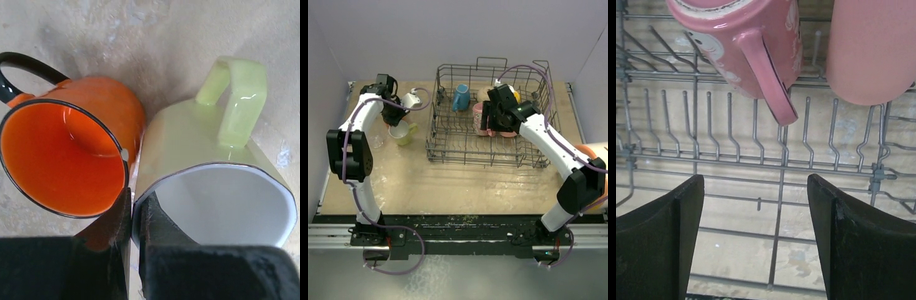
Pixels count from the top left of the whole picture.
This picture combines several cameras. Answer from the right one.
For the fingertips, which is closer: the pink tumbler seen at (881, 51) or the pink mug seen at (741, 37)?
the pink mug
